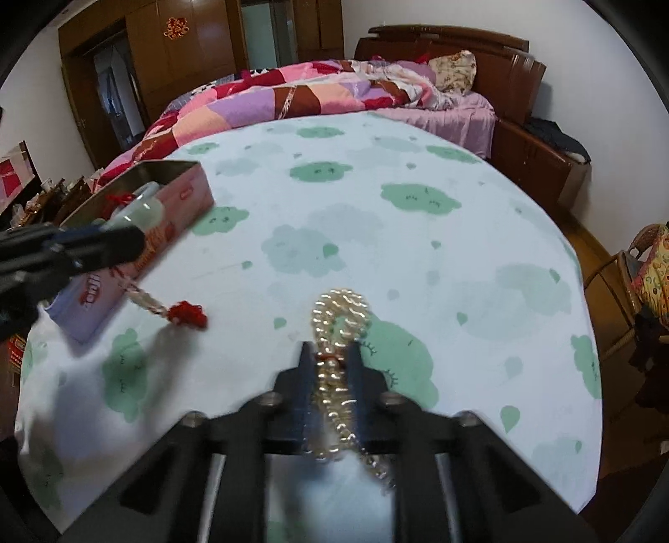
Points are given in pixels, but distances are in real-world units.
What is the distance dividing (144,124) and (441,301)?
4.974 metres

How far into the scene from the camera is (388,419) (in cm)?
7.1

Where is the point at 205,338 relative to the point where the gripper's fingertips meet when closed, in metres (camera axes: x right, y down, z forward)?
(-0.073, -0.005, 0.008)

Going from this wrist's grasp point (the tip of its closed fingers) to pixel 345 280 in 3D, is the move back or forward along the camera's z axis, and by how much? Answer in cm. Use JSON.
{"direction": "forward", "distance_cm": 2.7}

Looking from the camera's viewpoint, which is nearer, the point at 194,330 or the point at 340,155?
the point at 194,330

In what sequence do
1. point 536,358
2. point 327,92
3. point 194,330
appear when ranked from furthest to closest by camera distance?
point 327,92 > point 194,330 > point 536,358

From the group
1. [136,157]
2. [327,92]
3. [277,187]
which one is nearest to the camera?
[277,187]

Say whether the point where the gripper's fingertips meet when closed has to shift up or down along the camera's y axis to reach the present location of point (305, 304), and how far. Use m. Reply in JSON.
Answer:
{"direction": "up", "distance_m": 0.025}

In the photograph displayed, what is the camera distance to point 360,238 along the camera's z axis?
0.179 metres

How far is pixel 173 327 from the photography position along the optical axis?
14.3 cm

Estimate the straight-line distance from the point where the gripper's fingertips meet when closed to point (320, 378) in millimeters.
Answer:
18

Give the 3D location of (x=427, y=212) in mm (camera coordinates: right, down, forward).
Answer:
(81, -59, 190)

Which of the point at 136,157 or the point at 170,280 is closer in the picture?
the point at 170,280

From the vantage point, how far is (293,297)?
15.2 centimetres

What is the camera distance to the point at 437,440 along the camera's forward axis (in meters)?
0.060

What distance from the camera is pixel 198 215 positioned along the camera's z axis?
221 millimetres

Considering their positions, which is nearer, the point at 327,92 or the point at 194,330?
the point at 194,330

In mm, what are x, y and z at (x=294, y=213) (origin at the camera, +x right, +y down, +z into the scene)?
(-26, -59, 204)

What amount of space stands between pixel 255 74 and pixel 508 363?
231.3 centimetres

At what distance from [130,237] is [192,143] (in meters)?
0.375

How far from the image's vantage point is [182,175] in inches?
7.34

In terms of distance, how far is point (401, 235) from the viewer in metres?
0.176

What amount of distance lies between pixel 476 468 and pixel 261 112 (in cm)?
100.8

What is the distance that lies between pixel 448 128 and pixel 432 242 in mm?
1175

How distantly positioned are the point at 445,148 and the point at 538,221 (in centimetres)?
15.3

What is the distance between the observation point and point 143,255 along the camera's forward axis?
175mm

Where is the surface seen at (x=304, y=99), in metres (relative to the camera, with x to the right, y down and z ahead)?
(-0.083, -0.711, 0.790)
